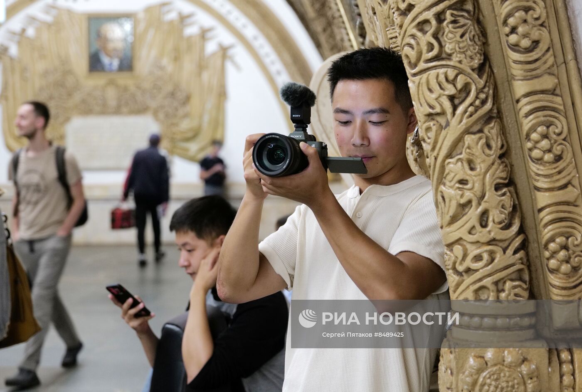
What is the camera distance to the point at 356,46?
2867mm

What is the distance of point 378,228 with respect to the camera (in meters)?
1.32

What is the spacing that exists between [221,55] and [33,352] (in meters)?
7.50

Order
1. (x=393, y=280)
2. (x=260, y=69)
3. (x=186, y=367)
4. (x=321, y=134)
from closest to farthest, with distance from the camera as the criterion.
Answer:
(x=393, y=280) < (x=186, y=367) < (x=321, y=134) < (x=260, y=69)

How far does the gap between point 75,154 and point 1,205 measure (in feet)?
4.87

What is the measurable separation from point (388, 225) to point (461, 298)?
22 centimetres

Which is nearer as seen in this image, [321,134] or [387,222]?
[387,222]

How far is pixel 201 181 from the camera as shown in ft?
35.0

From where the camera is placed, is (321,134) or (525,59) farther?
(321,134)

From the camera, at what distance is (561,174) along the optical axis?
3.90 feet

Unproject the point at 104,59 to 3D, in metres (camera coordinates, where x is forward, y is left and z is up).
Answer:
(10.95, 3.27, 2.40)

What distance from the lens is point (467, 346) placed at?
1190 mm

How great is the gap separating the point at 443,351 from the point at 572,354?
9.7 inches

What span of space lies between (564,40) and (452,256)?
47cm

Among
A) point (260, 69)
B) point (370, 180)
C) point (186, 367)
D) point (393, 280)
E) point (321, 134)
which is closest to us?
point (393, 280)

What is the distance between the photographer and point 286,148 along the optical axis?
1.14 metres

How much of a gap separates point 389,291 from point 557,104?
18.7 inches

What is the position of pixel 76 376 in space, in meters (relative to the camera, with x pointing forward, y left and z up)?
(4.05, 1.39, -1.17)

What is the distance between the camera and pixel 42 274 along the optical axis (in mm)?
4102

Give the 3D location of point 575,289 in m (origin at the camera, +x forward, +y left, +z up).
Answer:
(1.19, -0.54, -0.18)

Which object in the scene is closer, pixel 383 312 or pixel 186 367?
pixel 383 312

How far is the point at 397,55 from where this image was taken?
55.2 inches

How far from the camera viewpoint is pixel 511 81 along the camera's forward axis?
3.91ft
